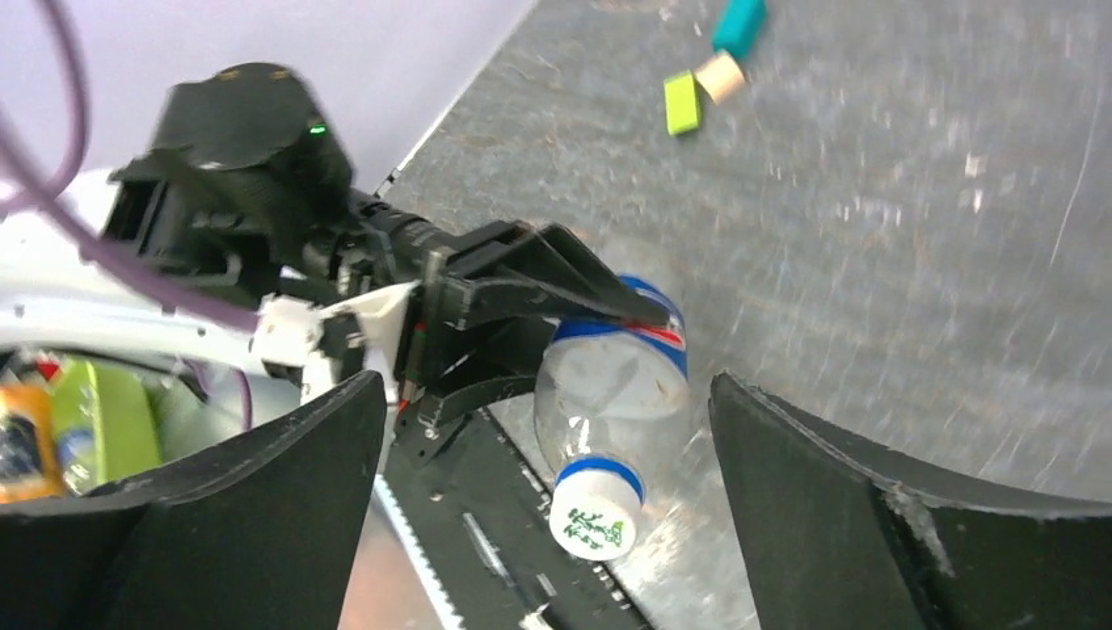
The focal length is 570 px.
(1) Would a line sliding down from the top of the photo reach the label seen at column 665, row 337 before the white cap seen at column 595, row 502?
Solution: yes
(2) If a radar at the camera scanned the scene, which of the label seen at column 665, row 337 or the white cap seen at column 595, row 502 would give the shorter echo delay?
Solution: the white cap
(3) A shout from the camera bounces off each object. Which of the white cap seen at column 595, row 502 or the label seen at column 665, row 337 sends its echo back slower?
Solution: the label
